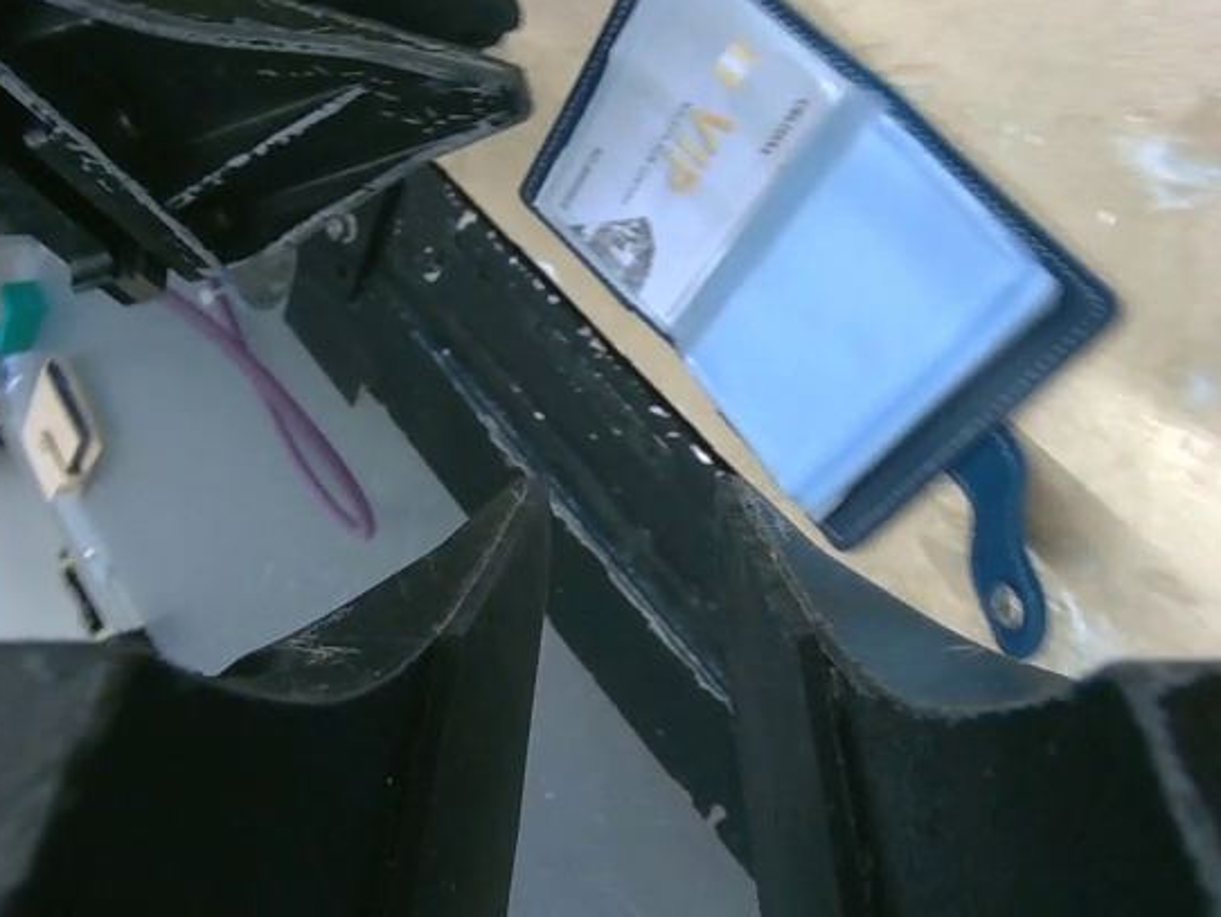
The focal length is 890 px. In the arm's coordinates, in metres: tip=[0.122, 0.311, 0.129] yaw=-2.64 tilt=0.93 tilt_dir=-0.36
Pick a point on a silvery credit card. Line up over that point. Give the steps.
Silvery credit card: pixel (710, 95)
Going straight down, the gripper lands at: (898, 394)
Gap right in the image ≈ -0.060 m
Gap up in the image ≈ 0.076 m
Image right, in the arm's axes = (cos(yaw), sin(yaw)) = (cos(-2.64), sin(-2.64)) = (-0.877, -0.481)
Image up, in the arm's axes = (-sin(yaw), cos(yaw)) = (0.481, -0.877)
Move = gap right × image right + gap up × image up = -0.060 × (-0.877, -0.481) + 0.076 × (0.481, -0.877) = (0.089, -0.038) m
New position = tip + move = (0.122, 0.311) + (0.089, -0.038) = (0.211, 0.273) m
Length of the move = √(0.089² + (-0.038)²) = 0.097 m
Lined up to begin with (within 0.02 m)? 0.097 ≥ 0.02, so no
